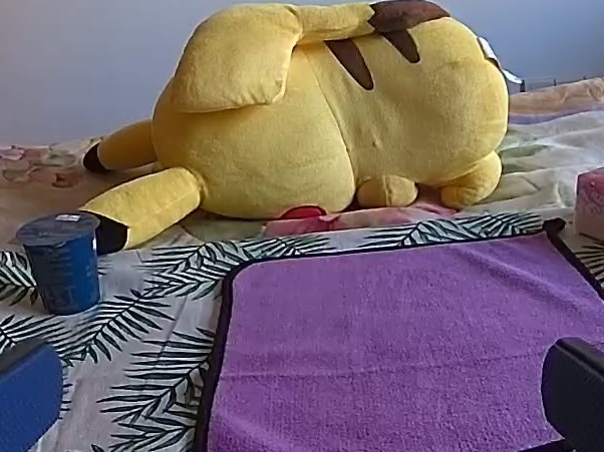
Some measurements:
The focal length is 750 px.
> Suppose a hand passes sideways just in front of the lens, blocking the yellow plush toy later than the blue cup. From which side, left or right, did it enter?
Left
> Which horizontal direction in the camera image points from the yellow plush toy toward the blue cup: left or right?
Left
